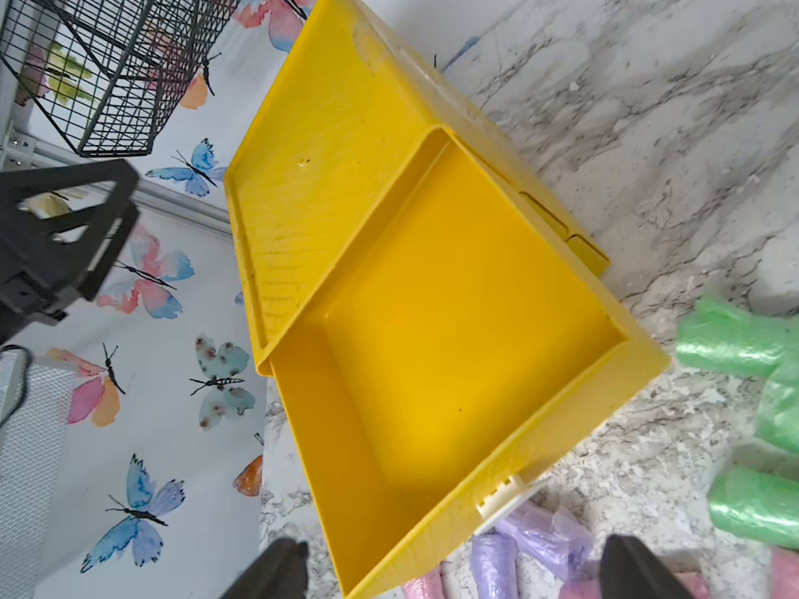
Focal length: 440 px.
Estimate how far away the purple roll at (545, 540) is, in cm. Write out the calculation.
True size ~ 4.2 cm
Edges: (533, 558), (568, 511)
Apparent size = sqrt((568 - 533)**2 + (558 - 511)**2) = 59 px
Depth = focal length * true size / apparent size = 440 * 4.2 / 59 = 31.3 cm
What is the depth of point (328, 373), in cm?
31.9
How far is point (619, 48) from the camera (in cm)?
41.0
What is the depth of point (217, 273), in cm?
79.7
